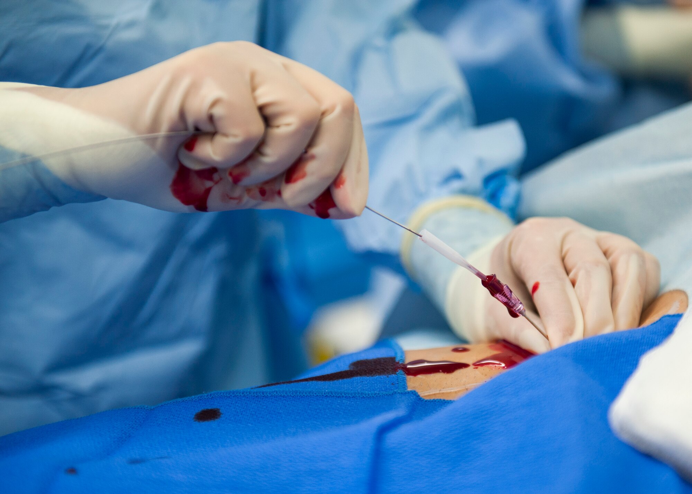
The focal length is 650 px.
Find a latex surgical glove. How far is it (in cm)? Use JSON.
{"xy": [555, 284], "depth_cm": 34.5}
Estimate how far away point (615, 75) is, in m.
0.645
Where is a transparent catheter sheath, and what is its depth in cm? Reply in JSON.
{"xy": [485, 279], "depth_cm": 34.5}
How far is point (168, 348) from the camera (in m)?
0.398
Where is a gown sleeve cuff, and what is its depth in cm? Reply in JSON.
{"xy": [453, 231], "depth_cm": 45.7}
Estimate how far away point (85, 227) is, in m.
0.331
